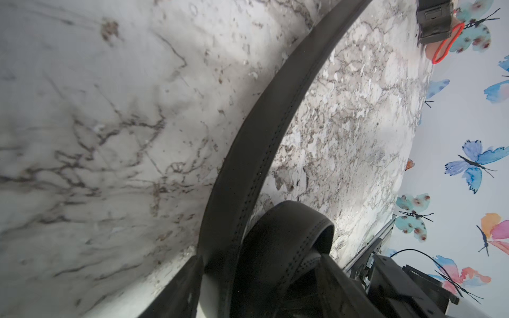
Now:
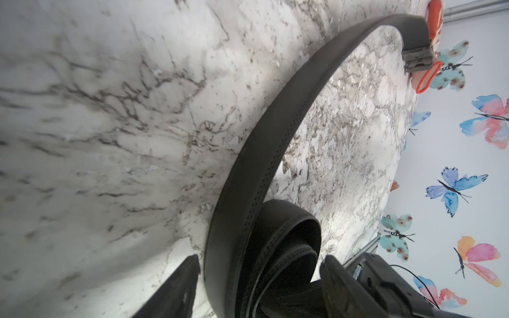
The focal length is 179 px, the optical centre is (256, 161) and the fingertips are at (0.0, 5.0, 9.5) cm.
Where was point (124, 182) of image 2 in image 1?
[84, 254]
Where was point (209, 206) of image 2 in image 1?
[192, 247]
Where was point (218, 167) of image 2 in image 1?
[196, 206]
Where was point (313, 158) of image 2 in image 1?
[311, 165]
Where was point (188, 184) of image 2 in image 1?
[163, 233]
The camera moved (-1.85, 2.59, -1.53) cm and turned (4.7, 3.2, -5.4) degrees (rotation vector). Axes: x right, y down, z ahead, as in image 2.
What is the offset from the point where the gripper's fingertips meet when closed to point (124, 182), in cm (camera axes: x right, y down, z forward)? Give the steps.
Match in image 1: (84, 254)
Lens distortion: small
Without the rotation = (84, 254) rotated by (-4.7, -3.2, 5.4) degrees = (45, 261)
Shift in x = 45 − 124 = -79 px
Pixels from centre = 45 − 256 = -211 px
Depth = (focal length × move right − pixels from centre × move ahead) / shift = (179 × (-1.85) − (-211) × (-1.53)) / (-79) = (-331.15 − 322.83) / (-79) = -653.98 / (-79) = 8.3 cm
Right of the camera = (x − centre x) × depth / focal length = (124 − 256) × 8.3 / 179 = -6.1 cm
Down from the camera = (y − centre y) × depth / focal length = (182 − 161) × 8.3 / 179 = 1.0 cm
Offset = (right, down, depth) − fingertips = (-6.1, 1.0, 8.3) − (0.0, 5.0, 9.5) = (-6.1, -4.0, -1.2) cm
Between the fingers? no
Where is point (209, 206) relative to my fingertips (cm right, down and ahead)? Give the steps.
Match in image 1: (192, 247)
Lens distortion: small
Without the rotation = (192, 247) rotated by (-4.7, -3.2, 5.4) degrees = (168, 261)
Shift in y = 261 − 206 = 55 px
Pixels from centre = 261 − 161 = 100 px
Depth = (focal length × move down − pixels from centre × move ahead) / shift = (179 × 2.59 − 100 × (-1.53)) / 55 = (463.61 − (-153)) / 55 = 616.61 / 55 = 11.2 cm
Right of the camera ≈ -3.0 cm
Down from the camera ≈ 2.6 cm
Offset = (right, down, depth) − fingertips = (-3.0, 2.6, 11.2) − (0.0, 5.0, 9.5) = (-3.0, -2.4, 1.7) cm
Between the fingers? no
